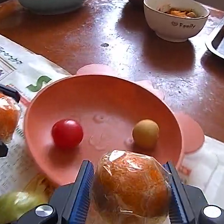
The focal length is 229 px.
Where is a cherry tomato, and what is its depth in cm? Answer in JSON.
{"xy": [66, 132], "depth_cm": 19.9}
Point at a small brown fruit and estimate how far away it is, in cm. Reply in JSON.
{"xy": [146, 132], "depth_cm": 20.6}
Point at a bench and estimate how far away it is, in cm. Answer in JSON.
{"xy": [223, 97], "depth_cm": 28.6}
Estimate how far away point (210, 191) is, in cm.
18.9
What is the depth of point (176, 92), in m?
0.287
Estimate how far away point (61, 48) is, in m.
0.344
